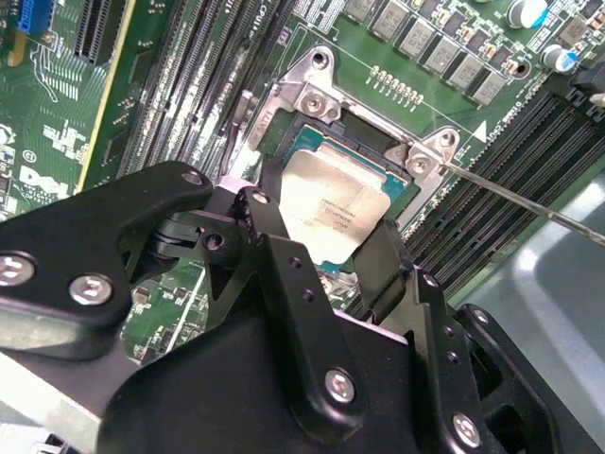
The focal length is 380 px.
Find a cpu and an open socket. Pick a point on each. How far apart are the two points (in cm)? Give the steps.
Cpu: at (333, 202), depth ~ 14.3 cm
Open socket: at (312, 99), depth ~ 13.0 cm
Gap across the image ~ 3.6 cm
Depth gap = 14.3 - 13.0 = 1.3 cm
Distance = sqrt(gap across the image**2 + depth gap**2) = sqrt(3.6**2 + 1.3**2) = 3.8 cm
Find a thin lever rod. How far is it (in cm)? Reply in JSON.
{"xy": [528, 203], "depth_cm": 10.4}
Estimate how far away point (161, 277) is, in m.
0.18
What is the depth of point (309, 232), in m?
0.15
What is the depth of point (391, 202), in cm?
14.9
